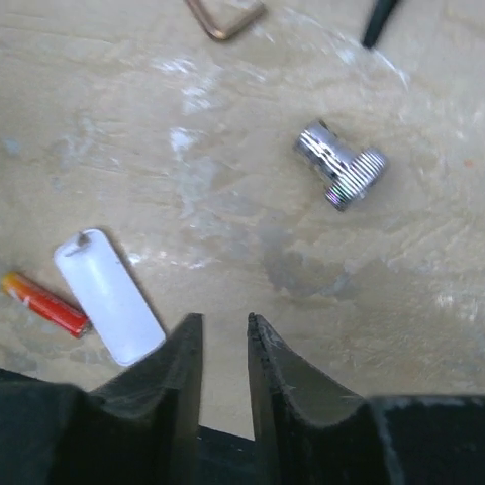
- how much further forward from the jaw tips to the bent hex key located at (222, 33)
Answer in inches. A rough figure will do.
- Something like 3 in.
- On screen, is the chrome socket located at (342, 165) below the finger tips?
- No.
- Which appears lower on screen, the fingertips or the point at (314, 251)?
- The fingertips are lower in the 2D image.
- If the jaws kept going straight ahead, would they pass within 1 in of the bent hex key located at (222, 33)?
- no
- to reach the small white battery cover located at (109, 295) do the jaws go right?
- no
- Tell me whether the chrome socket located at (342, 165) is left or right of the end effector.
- The chrome socket located at (342, 165)? right.
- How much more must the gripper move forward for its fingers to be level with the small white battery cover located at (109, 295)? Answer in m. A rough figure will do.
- Approx. 0.03 m.
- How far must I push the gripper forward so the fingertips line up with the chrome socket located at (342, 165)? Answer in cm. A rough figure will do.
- Approximately 3 cm.
